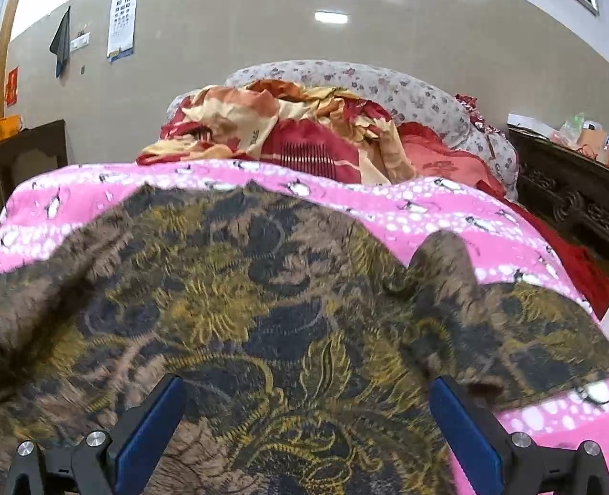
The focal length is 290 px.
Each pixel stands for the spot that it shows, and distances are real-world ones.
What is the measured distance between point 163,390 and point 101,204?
0.360 metres

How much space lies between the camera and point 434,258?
23.5cm

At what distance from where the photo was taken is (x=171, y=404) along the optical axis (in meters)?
0.086

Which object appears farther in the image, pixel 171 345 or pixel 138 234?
pixel 138 234

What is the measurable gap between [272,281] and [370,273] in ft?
0.301

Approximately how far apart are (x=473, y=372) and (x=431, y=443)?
0.163 feet

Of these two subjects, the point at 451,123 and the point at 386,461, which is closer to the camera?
the point at 386,461

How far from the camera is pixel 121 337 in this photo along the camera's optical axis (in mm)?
195

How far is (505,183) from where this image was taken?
90.2 cm

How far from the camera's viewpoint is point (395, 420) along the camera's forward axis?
0.149 meters

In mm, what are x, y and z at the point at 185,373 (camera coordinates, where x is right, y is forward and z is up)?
(-82, 175, -83)

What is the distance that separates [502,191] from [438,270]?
0.792 m

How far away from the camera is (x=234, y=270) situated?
0.261 m

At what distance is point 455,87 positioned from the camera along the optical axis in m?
1.048

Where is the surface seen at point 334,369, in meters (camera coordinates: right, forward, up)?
(0.020, 0.185, -0.082)

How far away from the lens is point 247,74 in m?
0.918

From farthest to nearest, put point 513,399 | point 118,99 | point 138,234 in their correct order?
point 118,99, point 138,234, point 513,399

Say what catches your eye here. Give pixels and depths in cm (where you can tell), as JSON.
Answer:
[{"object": "garment", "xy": [266, 296], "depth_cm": 24.0}, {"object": "hanging dark cloth", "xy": [62, 41]}, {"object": "eye chart", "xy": [123, 17]}]
